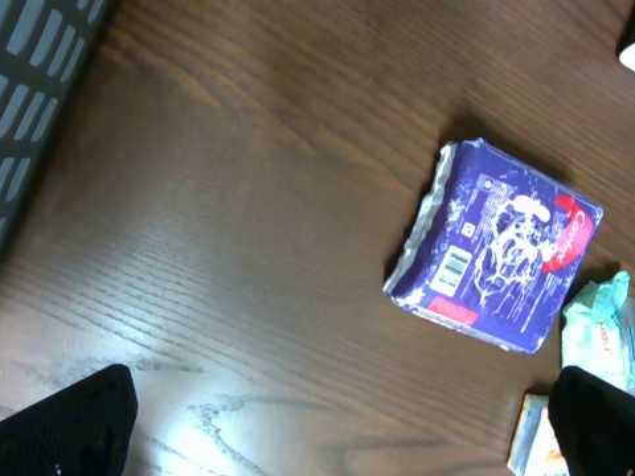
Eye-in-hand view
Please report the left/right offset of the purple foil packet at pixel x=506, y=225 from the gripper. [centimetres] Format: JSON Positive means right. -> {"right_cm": 11.6}
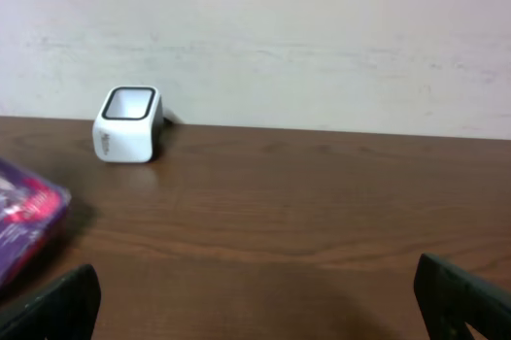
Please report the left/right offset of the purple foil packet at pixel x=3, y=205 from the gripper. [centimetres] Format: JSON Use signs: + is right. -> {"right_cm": -23.6}
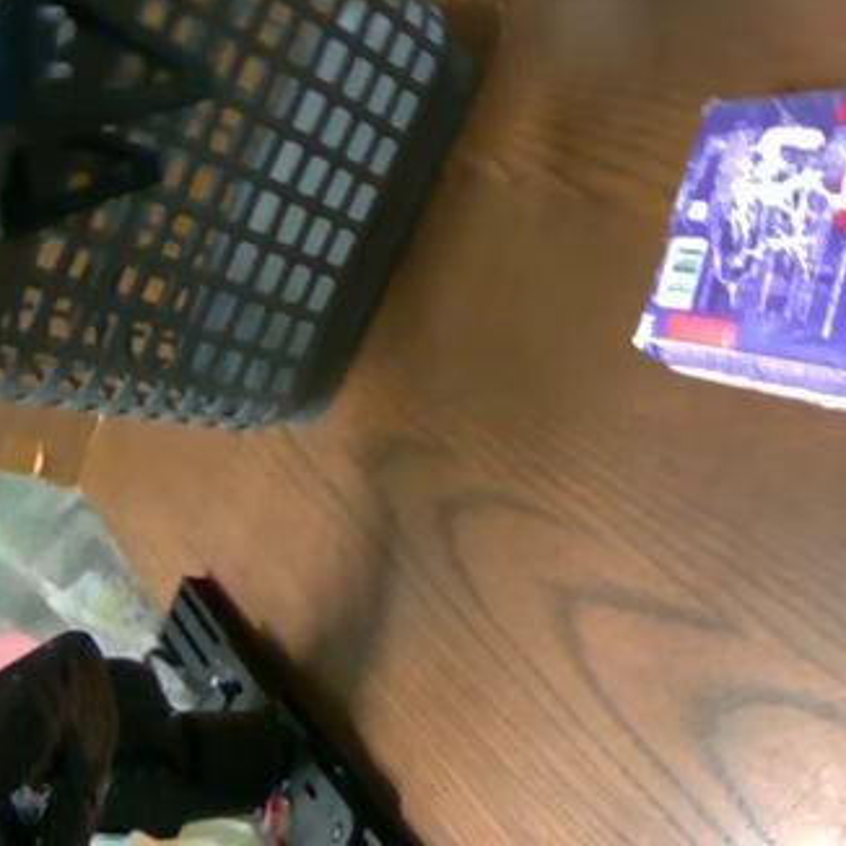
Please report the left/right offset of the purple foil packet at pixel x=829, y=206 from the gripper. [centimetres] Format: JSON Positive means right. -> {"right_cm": 12.9}
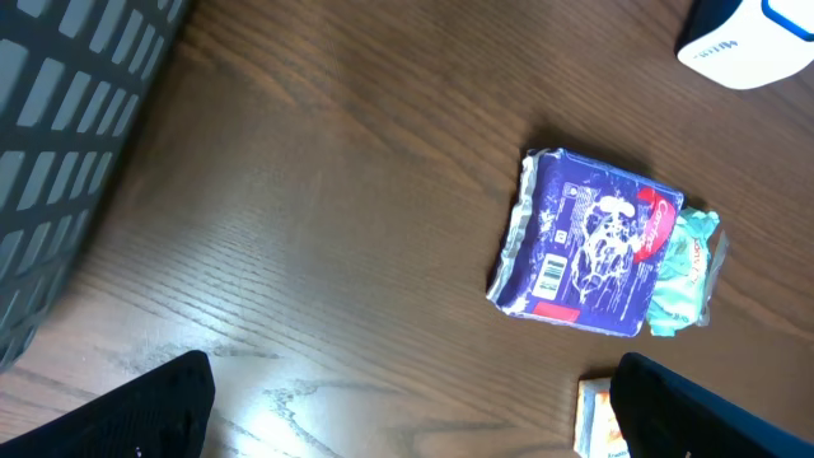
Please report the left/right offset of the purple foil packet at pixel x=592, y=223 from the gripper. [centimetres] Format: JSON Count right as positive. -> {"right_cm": 13.3}
